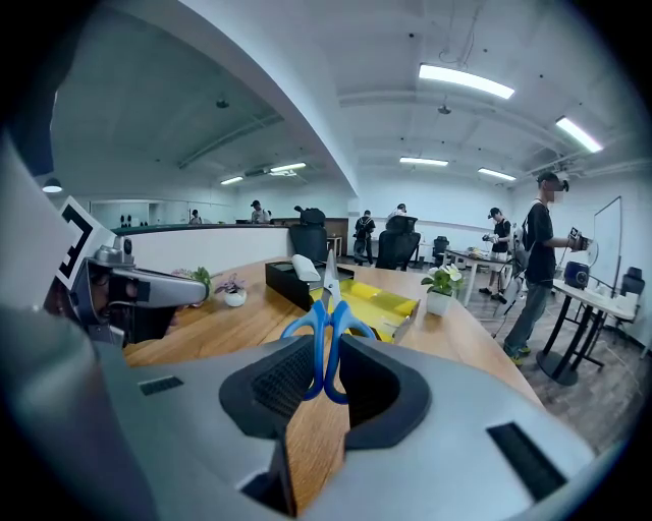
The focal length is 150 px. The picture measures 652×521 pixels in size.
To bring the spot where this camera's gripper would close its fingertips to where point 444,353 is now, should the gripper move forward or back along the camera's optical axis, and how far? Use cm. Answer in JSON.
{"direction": "forward", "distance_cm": 12.8}

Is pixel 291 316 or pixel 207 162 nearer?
pixel 291 316

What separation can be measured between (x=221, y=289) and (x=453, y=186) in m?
5.773

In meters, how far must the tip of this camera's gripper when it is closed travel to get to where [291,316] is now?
0.281

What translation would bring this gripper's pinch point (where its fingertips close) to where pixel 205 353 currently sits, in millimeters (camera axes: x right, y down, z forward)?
(-209, 111, 99)

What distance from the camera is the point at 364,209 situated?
4807 mm

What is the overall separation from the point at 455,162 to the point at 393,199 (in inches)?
88.06

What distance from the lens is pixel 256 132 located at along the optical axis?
2.842 metres

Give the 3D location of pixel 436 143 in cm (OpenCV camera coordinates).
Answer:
(276.7, -298.3, 286.4)

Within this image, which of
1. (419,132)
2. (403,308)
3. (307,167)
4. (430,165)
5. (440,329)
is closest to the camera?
(440,329)

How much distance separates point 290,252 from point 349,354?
1.208 meters

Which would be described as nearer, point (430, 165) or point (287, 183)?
point (430, 165)

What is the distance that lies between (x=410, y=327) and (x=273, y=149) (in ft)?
16.340

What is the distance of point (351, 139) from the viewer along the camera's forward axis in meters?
3.345

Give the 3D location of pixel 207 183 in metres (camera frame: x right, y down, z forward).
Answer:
(-4.527, -2.924, 4.582)

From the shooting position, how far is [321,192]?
16.889 feet

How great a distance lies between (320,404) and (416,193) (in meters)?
5.328

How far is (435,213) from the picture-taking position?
4019mm

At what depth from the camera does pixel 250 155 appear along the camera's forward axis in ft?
12.624

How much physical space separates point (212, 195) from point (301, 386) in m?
6.890

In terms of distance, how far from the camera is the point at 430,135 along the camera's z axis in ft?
8.686

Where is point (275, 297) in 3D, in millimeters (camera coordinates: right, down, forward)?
(-161, 113, 456)

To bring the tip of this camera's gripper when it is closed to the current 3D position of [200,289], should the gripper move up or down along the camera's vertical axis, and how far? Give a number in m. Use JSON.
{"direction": "up", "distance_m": 0.026}

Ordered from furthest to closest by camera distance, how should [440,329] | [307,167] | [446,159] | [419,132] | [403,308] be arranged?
1. [307,167]
2. [446,159]
3. [419,132]
4. [403,308]
5. [440,329]

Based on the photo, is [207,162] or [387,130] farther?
[207,162]

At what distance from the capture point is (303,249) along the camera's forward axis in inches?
50.02

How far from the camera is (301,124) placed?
136.6 centimetres
